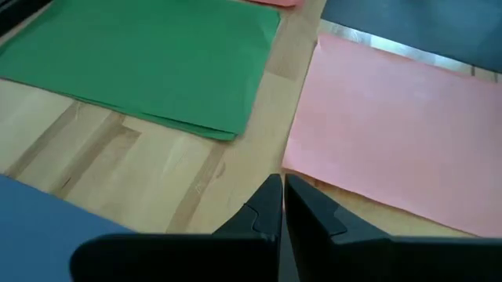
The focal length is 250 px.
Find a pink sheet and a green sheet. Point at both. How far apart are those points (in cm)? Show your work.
Pink sheet: pixel (396, 133), depth ≈ 28.8 cm
Green sheet: pixel (158, 59), depth ≈ 31.2 cm
Offset across the image ≈ 29.5 cm
Depth offset = 31.2 - 28.8 = 2.4 cm
Distance = √(offset across the image² + depth offset²) = √(29.5² + 2.4²) = 29.6 cm
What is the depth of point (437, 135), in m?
0.291
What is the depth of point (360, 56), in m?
0.346
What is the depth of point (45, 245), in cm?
20.0
